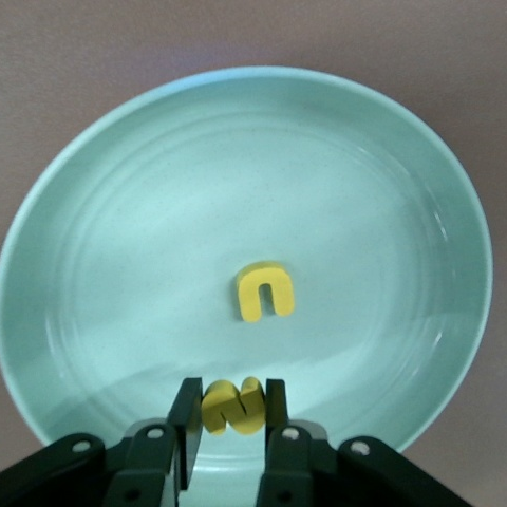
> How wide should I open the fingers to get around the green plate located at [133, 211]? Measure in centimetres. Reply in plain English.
I'd estimate 18.4 cm.
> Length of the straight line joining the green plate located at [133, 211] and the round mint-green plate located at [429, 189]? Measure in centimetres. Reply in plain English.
I'd say 11.7 cm.
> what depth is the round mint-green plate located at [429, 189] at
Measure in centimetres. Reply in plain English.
16.3 cm from the camera.
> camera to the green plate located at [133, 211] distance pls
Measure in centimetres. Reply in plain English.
Close to 15.8 cm.
